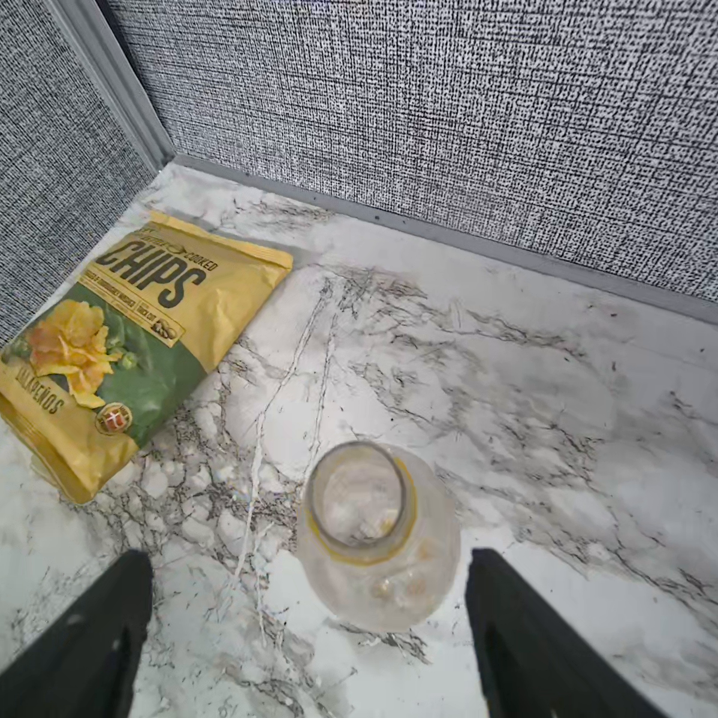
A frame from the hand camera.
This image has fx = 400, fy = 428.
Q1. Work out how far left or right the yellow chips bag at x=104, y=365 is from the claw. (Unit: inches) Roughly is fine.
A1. left by 7 inches

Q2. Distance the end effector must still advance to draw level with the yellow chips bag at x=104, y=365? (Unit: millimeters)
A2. 243 millimeters

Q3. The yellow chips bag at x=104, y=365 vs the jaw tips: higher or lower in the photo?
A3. higher

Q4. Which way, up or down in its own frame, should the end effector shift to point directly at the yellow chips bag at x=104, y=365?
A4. down

